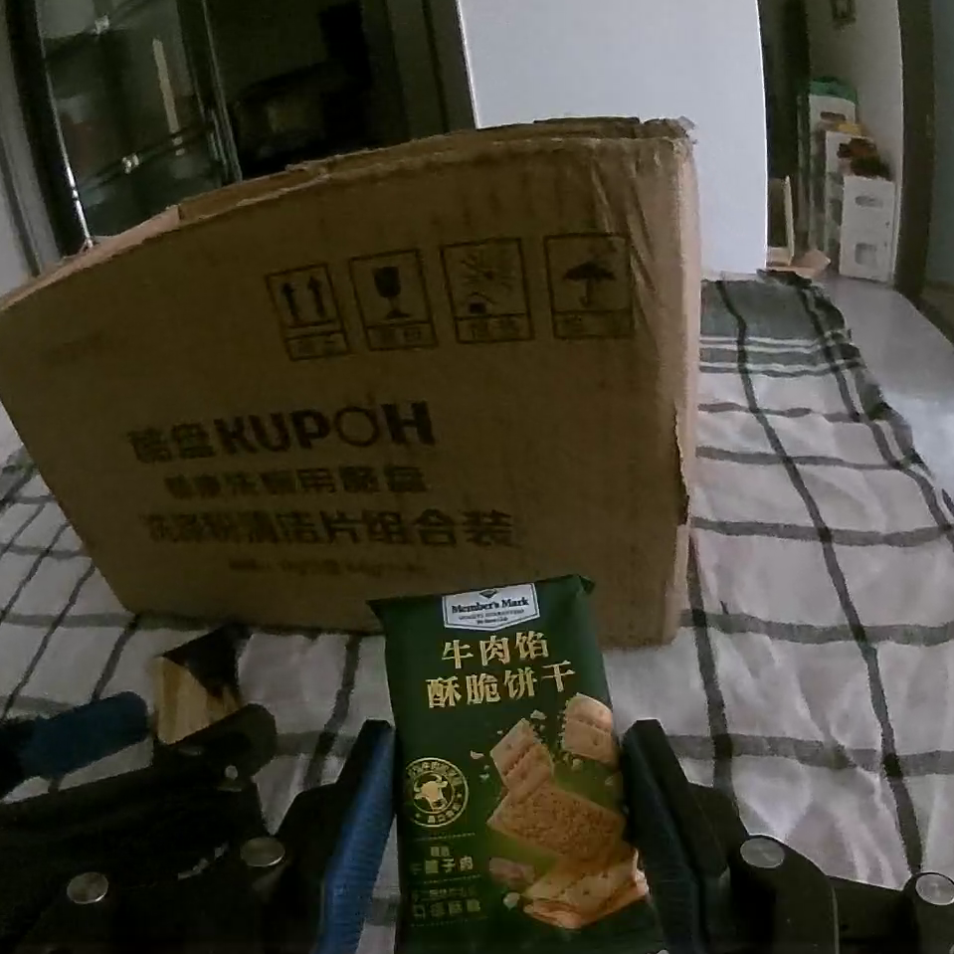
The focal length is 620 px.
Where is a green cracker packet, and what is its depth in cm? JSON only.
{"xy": [520, 869], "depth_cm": 9.9}
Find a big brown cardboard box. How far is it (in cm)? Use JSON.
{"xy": [415, 367], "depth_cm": 13.2}
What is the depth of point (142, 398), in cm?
14.9
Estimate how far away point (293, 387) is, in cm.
14.0
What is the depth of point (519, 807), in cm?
10.5
